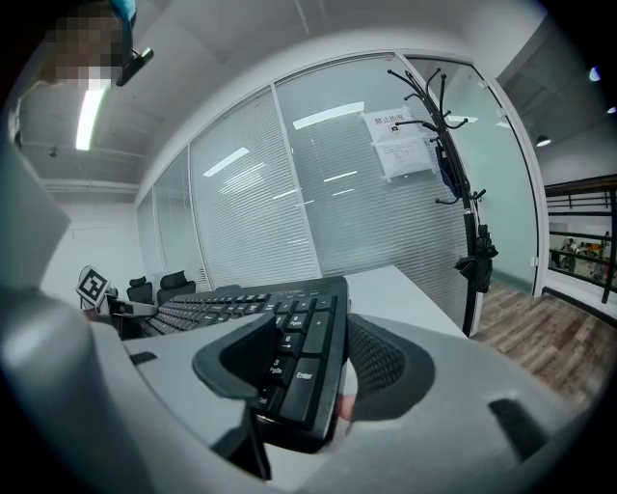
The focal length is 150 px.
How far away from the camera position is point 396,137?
0.66 metres

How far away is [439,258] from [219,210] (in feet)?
5.22

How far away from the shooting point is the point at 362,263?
2.664ft

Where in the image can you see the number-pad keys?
(299, 357)

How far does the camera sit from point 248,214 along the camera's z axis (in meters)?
0.98

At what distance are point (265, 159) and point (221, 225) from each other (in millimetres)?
627

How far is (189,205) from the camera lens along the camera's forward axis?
117.3cm

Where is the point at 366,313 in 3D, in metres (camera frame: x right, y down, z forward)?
(0.172, 0.223, 0.403)

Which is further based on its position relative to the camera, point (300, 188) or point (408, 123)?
point (300, 188)

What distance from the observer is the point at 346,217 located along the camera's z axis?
0.81 metres

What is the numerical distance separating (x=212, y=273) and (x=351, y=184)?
4.419 ft

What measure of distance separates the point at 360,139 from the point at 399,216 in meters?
0.51

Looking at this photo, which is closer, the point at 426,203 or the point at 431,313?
the point at 431,313

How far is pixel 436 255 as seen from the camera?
68.2 centimetres

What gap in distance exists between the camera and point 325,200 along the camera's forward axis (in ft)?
2.74

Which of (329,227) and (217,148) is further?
(217,148)

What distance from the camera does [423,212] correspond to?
68.3 cm

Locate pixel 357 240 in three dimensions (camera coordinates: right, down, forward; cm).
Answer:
(26.4, -0.2, 80.9)

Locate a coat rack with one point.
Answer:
(449, 145)
